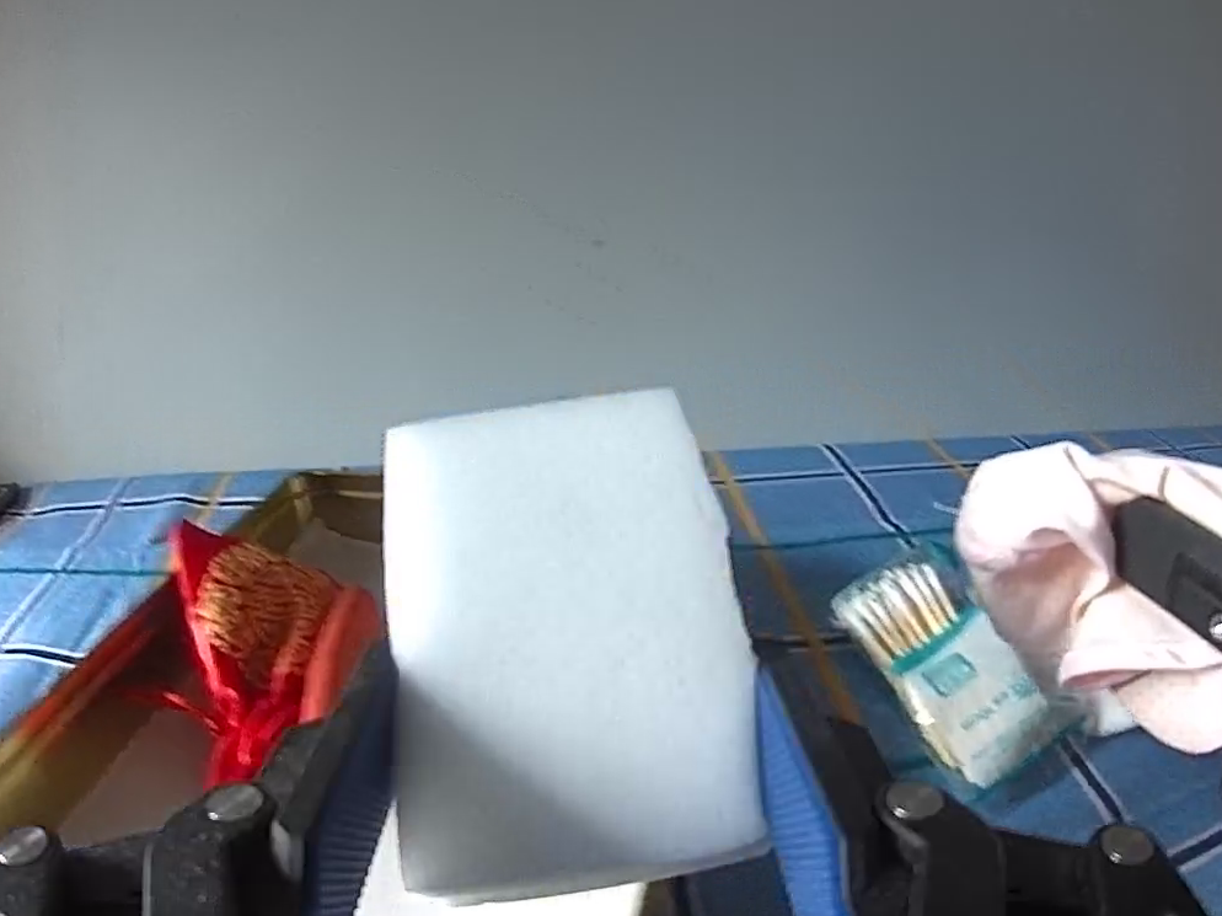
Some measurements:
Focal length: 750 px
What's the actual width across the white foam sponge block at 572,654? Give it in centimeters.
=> 5.3 cm, roughly.
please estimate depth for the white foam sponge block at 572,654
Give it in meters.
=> It's roughly 0.109 m from the lens.
